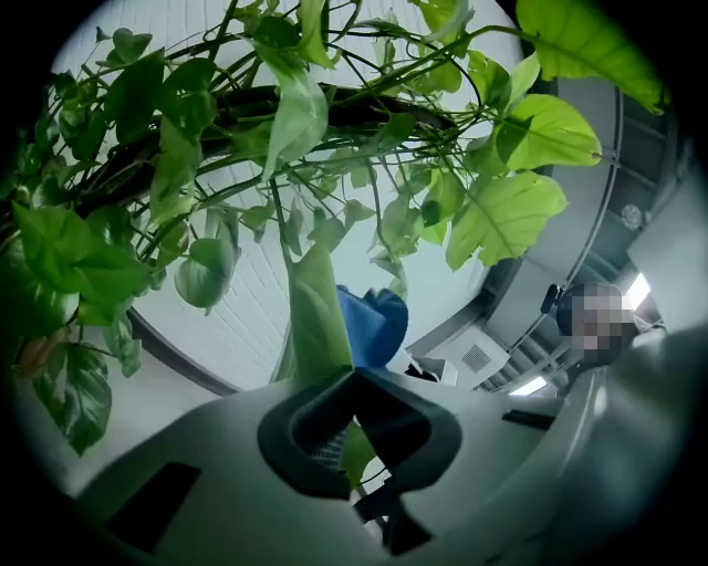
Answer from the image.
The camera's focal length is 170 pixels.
### Which sits in front relative to the camera, the spot at pixel (350, 127) or the spot at pixel (261, 336)?
Options: the spot at pixel (350, 127) | the spot at pixel (261, 336)
the spot at pixel (350, 127)

### am i right that the spot at pixel (458, 249) is further from camera than the spot at pixel (431, 219)
Options: No | Yes
No

### Camera-wise, the spot at pixel (425, 327) or the spot at pixel (462, 366), which is closer?
Options: the spot at pixel (425, 327) | the spot at pixel (462, 366)
the spot at pixel (425, 327)

